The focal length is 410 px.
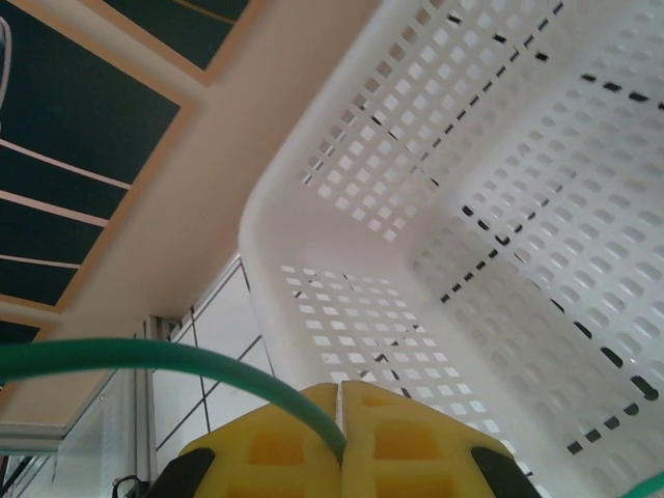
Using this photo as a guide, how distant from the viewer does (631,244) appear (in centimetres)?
18.7

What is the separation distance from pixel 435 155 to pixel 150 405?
0.43 m

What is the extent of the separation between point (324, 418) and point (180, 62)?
1.299 ft

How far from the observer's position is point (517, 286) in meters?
0.22

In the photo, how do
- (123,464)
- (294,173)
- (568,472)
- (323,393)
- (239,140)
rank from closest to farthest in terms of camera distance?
(323,393)
(568,472)
(294,173)
(239,140)
(123,464)

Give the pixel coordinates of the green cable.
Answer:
(157, 358)

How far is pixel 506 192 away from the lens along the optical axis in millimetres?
242

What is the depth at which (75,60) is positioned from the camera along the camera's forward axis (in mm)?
350

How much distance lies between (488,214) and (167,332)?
46.8 centimetres

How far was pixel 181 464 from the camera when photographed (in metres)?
0.06

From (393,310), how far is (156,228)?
1.116 feet

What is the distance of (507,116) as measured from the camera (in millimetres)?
250

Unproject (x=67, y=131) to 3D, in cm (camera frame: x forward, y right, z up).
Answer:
(38.3, -24.9, 11.5)

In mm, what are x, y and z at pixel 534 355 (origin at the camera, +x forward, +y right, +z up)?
(202, 101, -51)

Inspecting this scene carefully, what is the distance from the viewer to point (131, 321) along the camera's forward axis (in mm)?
562

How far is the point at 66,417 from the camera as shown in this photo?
0.65 meters

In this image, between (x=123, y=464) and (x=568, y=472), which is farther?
(x=123, y=464)

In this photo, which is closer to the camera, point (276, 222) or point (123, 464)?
point (276, 222)
